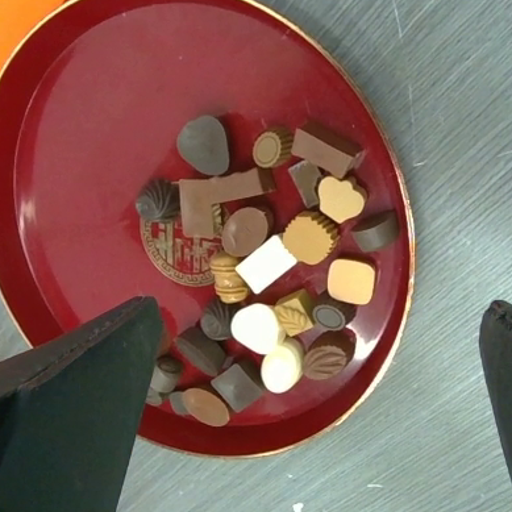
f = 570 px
**I need the width of the chocolate seen at (203,137). No need to be exact.**
Around 3 cm across.

**How much distance lies between the chocolate seen at (203,137) and the red plate seen at (159,51), point to point? No need to be exact.**
My estimate is 6 cm.

